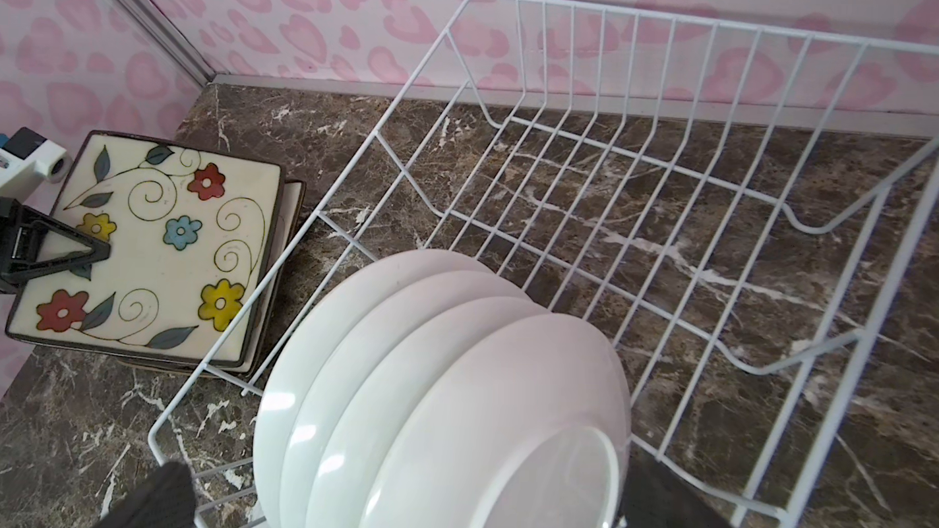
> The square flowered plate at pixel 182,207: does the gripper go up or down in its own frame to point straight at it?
down
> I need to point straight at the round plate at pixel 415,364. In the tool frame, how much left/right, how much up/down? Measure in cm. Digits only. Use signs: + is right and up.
0.4, -5.4
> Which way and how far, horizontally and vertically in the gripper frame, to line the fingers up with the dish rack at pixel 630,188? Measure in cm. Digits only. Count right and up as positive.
19.8, -5.5
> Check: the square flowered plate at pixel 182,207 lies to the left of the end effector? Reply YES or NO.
YES.
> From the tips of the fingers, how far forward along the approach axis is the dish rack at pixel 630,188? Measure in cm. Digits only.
30.8
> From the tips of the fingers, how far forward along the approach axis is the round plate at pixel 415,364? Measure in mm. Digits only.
95
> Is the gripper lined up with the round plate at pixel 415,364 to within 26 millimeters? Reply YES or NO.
NO.
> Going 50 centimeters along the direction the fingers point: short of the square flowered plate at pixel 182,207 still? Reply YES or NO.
NO.
